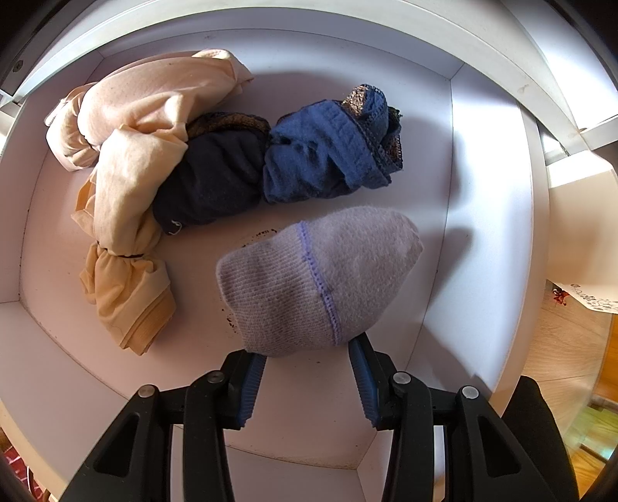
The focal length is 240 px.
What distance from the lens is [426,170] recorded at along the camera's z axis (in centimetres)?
15.3

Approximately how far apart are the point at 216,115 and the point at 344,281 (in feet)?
0.50

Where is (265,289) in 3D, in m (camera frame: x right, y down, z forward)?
(-0.015, 0.008, 0.086)

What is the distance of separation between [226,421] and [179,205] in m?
0.14

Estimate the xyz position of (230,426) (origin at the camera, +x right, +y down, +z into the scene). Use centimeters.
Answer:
(-2.5, 5.1, 6.2)

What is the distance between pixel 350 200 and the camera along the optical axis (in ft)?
0.50

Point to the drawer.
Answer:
(482, 185)

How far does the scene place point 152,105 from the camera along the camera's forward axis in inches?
4.42

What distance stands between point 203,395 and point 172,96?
17.6 cm

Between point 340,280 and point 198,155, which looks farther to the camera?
point 198,155

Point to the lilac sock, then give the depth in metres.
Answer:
[320,278], 0.086 metres

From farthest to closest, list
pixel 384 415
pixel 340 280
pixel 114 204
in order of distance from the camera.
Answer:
pixel 114 204 > pixel 340 280 > pixel 384 415

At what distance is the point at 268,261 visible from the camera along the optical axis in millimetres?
88

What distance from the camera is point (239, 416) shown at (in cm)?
6.3

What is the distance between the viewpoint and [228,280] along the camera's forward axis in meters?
0.09

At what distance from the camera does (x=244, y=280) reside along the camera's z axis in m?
0.09

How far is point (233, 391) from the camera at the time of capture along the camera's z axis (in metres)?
0.07

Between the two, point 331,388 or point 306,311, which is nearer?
point 306,311

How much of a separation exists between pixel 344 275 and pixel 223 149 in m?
0.12
